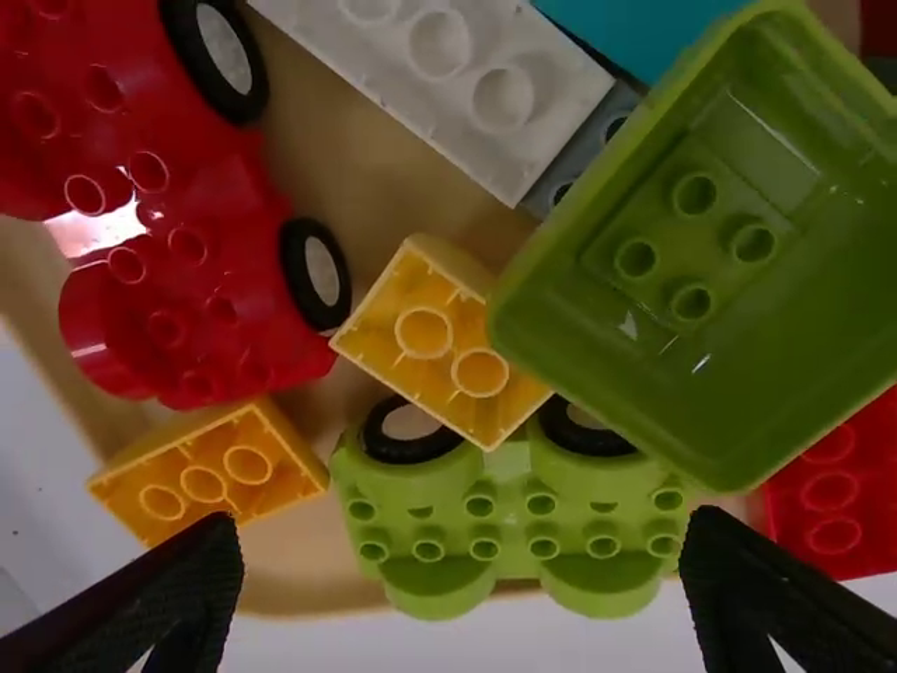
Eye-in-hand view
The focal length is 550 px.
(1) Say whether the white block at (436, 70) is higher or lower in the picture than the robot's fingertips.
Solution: higher
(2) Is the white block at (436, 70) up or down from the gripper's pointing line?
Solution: up
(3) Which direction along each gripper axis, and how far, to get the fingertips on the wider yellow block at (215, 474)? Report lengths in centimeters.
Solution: left by 6.7 cm, down by 2.4 cm, forward by 4.6 cm
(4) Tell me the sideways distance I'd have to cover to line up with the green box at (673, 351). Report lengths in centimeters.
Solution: right by 4.2 cm
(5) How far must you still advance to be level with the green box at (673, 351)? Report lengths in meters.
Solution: about 0.026 m
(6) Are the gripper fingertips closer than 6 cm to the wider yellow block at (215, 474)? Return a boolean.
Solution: false
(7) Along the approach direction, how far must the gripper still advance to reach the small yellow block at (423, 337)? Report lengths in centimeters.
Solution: about 4.3 cm
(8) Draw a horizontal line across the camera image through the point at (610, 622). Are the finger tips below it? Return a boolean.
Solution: false
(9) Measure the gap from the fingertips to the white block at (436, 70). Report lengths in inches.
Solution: about 3.6 in
